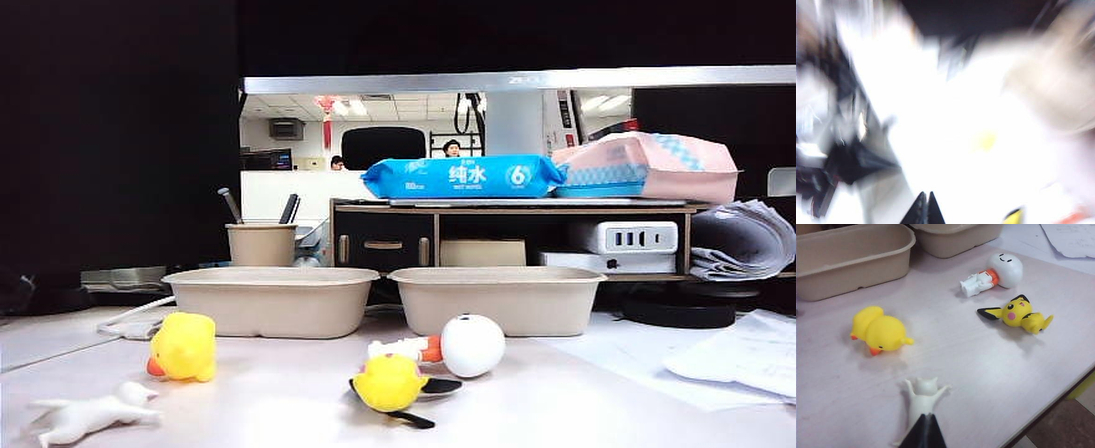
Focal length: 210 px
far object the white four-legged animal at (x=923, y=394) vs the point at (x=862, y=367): point at (x=862, y=367)
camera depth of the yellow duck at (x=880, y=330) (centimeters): 19
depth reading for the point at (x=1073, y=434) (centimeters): 82
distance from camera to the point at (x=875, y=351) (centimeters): 21
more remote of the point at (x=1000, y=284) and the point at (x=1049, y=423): point at (x=1049, y=423)
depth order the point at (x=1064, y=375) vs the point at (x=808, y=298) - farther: point at (x=808, y=298)
